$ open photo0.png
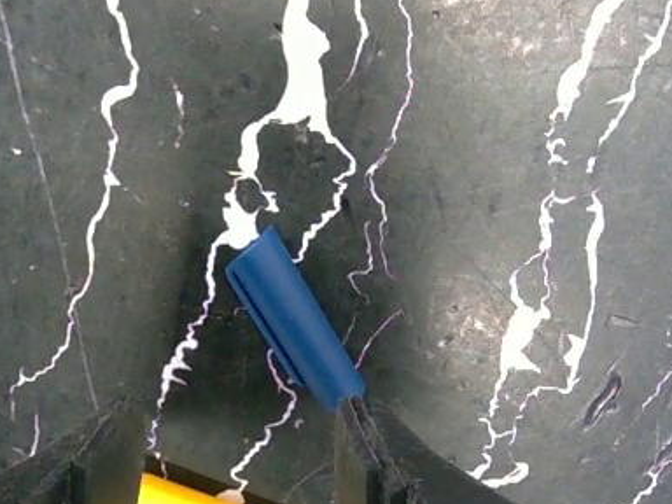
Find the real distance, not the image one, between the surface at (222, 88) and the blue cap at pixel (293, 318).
Approx. 4.9 centimetres
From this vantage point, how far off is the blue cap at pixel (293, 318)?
Approx. 16.1 centimetres
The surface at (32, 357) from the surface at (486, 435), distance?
Approx. 10.7 centimetres
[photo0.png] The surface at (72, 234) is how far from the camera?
Approx. 16.2 centimetres
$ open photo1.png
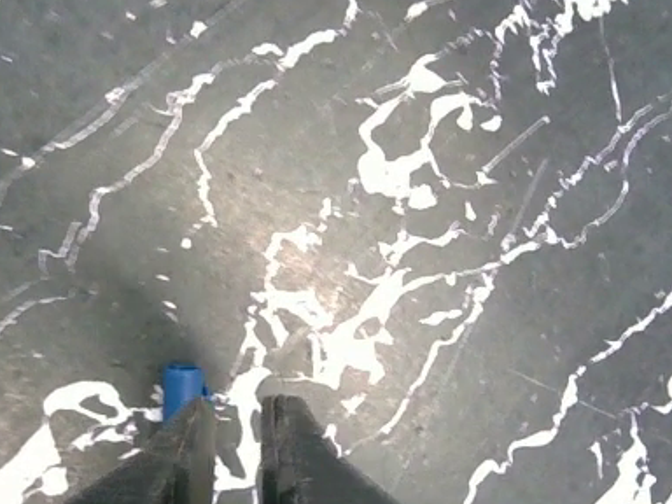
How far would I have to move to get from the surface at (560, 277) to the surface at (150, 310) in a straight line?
Approx. 12.3 centimetres
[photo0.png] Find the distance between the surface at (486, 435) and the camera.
Approx. 17.4 centimetres
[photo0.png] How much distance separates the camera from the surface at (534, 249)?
Approx. 16.2 centimetres
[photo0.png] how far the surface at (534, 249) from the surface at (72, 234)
Approx. 9.8 centimetres
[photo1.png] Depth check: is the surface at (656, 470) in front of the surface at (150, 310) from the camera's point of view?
No
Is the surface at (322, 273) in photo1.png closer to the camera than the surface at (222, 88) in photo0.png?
No
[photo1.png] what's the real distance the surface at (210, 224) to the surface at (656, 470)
Approx. 16.1 centimetres
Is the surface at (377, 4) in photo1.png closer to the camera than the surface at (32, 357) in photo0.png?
No
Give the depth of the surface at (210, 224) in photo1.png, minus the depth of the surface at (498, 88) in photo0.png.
6.0 centimetres
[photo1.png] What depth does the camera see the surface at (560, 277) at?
Approx. 23.7 centimetres
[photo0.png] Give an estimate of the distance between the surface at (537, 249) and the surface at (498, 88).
Approx. 3.4 centimetres
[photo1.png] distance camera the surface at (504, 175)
Approx. 23.3 centimetres
